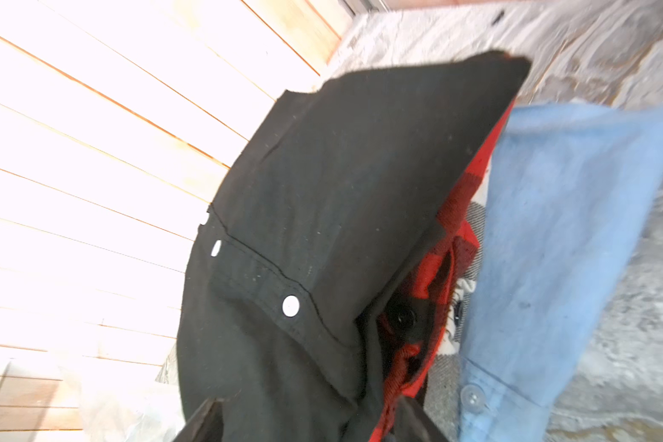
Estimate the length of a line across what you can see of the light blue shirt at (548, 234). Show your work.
True size ~ 18.5 cm
Edge pixels: (459, 440), (604, 107)
Size in pixels = sqrt((604 - 459)**2 + (440 - 107)**2) = 363 px
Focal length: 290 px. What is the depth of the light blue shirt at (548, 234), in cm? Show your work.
Depth = focal length * true size / size in pixels = 290 * 18.5 / 363 = 14.8 cm
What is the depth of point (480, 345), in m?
0.16
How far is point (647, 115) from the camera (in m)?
0.14
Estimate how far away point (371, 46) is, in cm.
35.4
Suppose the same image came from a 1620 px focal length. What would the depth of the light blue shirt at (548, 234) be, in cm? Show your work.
Depth = focal length * true size / size in pixels = 1620 * 18.5 / 363 = 82.6 cm
